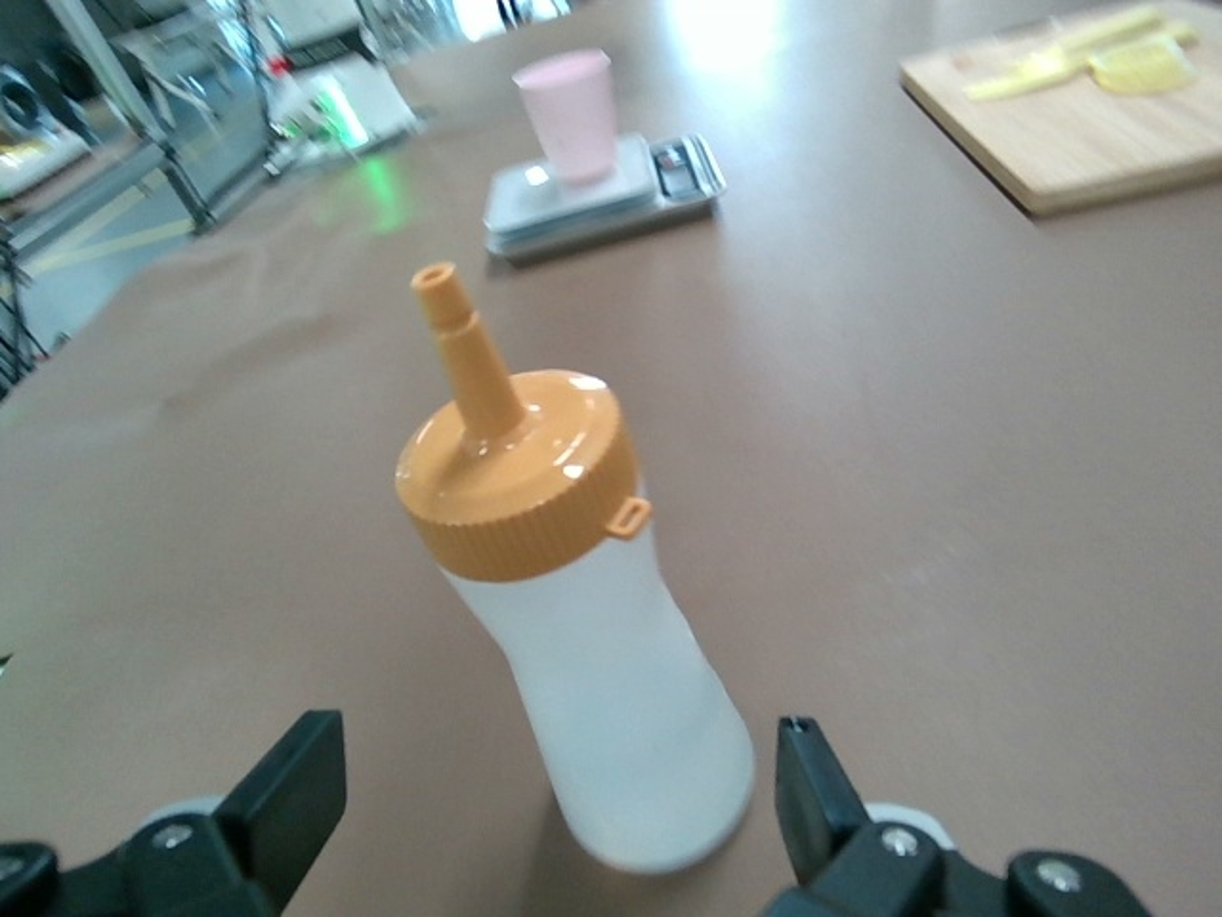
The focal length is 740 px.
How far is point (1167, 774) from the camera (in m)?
0.222
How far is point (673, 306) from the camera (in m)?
0.509
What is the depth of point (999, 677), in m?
0.257
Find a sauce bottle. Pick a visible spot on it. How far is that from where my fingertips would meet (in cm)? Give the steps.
Where the fingertips would meet: at (567, 731), depth ≈ 16.4 cm
Sauce bottle: at (573, 631), depth ≈ 16.9 cm
Forward = object depth - fingertip depth = 16.9 - 16.4 = 0.5 cm
Right of the fingertips ≈ 0.1 cm
Down from the fingertips ≈ -2.1 cm
Straight-line distance = √(forward² + right² + down²) = √(0.5² + 0.1² + (-2.1)²) = 2.2 cm
